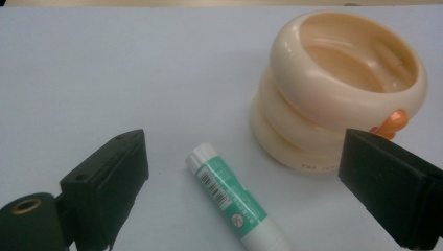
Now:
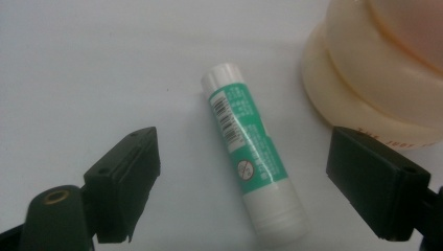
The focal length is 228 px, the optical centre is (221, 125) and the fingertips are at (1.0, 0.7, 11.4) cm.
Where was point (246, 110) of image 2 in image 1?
[225, 176]
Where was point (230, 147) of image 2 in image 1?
[222, 207]
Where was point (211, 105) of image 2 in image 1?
[198, 178]
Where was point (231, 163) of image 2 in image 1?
[224, 217]
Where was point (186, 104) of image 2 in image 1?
[177, 180]
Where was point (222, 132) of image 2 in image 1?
[212, 196]
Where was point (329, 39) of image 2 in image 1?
[265, 111]
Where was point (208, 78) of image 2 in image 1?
[191, 159]
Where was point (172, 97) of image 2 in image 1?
[165, 178]
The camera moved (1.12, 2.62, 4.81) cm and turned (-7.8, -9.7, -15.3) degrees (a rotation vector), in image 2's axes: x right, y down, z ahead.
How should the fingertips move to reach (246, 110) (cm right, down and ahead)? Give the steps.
In image 1: (225, 176)
Lens distortion: small
Without the rotation = (225, 176) rotated by (7.8, 9.7, 15.3) degrees = (254, 149)
Shift in y = 149 - 110 = 39 px
Pixels from centre = 149 - 125 = 24 px
Depth = (focal length × move down - pixels from centre × move ahead) / shift = (228 × 2.62 - 24 × 4.81) / 39 = (597.36 - 115.44) / 39 = 481.92 / 39 = 12.4 cm
Right of the camera = (x - centre x) × depth / focal length = (246 - 221) × 12.4 / 228 = 1.4 cm
Down from the camera = (y - centre y) × depth / focal length = (110 - 125) × 12.4 / 228 = -0.8 cm
Offset = (right, down, depth) - fingertips = (1.4, -0.8, 12.4) - (1.0, 0.7, 11.4) = (0.4, -1.5, 1.0) cm
Between the fingers? maybe
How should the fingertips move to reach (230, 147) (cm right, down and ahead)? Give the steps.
In image 1: (222, 207)
Lens distortion: small
Without the rotation = (222, 207) rotated by (7.8, 9.7, 15.3) degrees = (243, 177)
Shift in y = 177 - 147 = 30 px
Pixels from centre = 177 - 125 = 52 px
Depth = (focal length × move down - pixels from centre × move ahead) / shift = (228 × 2.62 - 52 × 4.81) / 30 = (597.36 - 250.12) / 30 = 347.24 / 30 = 11.6 cm
Right of the camera = (x - centre x) × depth / focal length = (230 - 221) × 11.6 / 228 = 0.5 cm
Down from the camera = (y - centre y) × depth / focal length = (147 - 125) × 11.6 / 228 = 1.1 cm
Offset = (right, down, depth) - fingertips = (0.5, 1.1, 11.6) - (1.0, 0.7, 11.4) = (-0.5, 0.4, 0.2) cm
Between the fingers? yes
